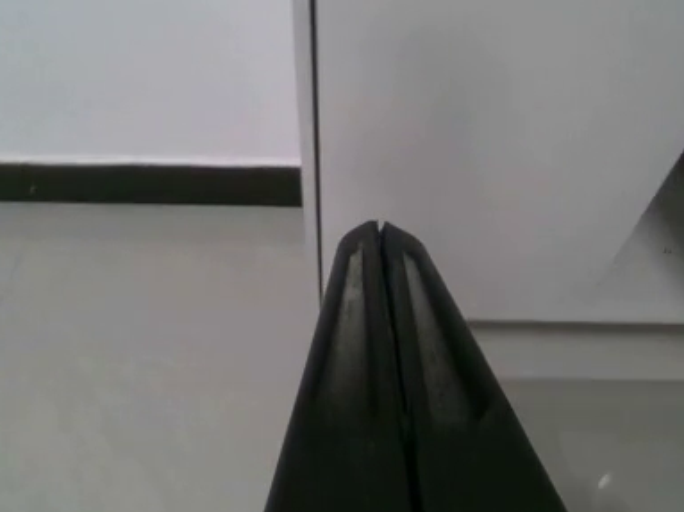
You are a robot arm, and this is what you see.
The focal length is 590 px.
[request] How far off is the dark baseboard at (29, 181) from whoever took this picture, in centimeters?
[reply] Close to 68 cm.
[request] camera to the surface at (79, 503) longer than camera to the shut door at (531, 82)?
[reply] yep
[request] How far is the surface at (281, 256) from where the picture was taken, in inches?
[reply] 27 in, roughly.
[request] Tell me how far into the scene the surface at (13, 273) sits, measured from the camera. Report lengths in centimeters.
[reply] Around 66 cm.
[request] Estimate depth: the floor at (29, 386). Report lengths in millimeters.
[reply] About 592 mm from the camera.
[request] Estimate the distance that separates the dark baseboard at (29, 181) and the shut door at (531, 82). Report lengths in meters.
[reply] It comes to 0.60 m.
